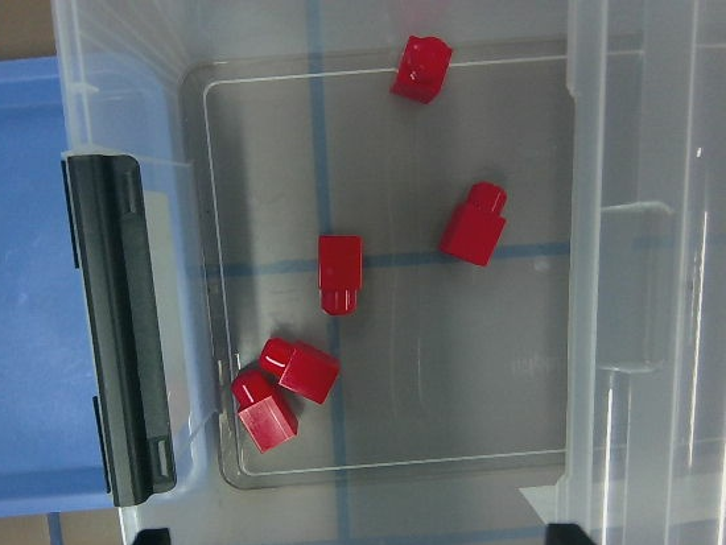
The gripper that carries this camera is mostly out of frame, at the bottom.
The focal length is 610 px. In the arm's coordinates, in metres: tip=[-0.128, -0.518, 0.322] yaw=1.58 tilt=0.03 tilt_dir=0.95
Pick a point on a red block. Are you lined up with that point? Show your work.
Red block: pixel (308, 372)
Where the gripper would land: (317, 341)
Offset right in the picture ≈ -0.008 m
Offset up in the picture ≈ -0.018 m
Picture right, in the arm's axes = (cos(yaw), sin(yaw)) = (cos(1.58), sin(1.58)) = (-0.009, 1.000)
Picture up, in the arm's axes = (-sin(yaw), cos(yaw)) = (-1.000, -0.009)
Move = offset right × picture right + offset up × picture up = -0.008 × (-0.009, 1.000) + (-0.018) × (-1.000, -0.009) = (0.018, -0.008) m
Goal = tip + move = (-0.128, -0.518) + (0.018, -0.008) = (-0.110, -0.526) m
Distance to move = √(0.018² + (-0.008)²) = 0.01970 m
Lined up (within 0.02 m)? 0.01970 < 0.02, so yes
